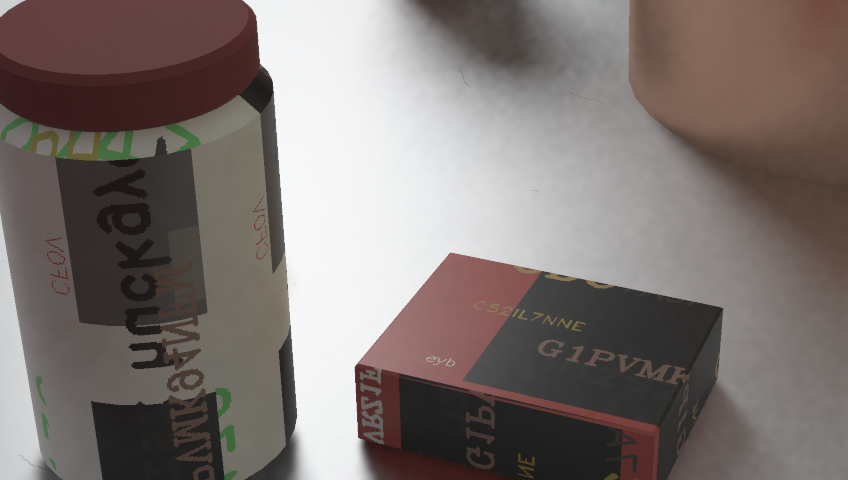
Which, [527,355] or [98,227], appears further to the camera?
[527,355]

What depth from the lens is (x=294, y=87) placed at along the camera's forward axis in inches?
27.21

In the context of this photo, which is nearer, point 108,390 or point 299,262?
point 108,390

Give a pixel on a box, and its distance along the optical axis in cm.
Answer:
(539,374), 46.1 cm

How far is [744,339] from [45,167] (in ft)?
0.75

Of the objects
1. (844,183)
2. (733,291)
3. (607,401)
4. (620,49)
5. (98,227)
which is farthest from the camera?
(620,49)

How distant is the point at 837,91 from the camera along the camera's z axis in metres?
0.59

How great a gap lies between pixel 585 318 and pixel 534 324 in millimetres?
15

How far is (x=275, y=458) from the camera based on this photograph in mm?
474

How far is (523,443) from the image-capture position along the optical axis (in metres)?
0.46

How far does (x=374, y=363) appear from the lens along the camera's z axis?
467 millimetres

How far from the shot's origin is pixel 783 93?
1.965 feet

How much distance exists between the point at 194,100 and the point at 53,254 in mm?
54

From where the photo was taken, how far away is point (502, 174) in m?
0.62

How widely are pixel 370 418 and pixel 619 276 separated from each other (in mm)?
120

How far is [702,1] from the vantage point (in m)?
0.61

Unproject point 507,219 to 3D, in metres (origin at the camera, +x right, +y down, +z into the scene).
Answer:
(0.029, -0.007, 0.591)

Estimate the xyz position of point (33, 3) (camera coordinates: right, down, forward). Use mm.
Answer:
(-100, -61, 431)
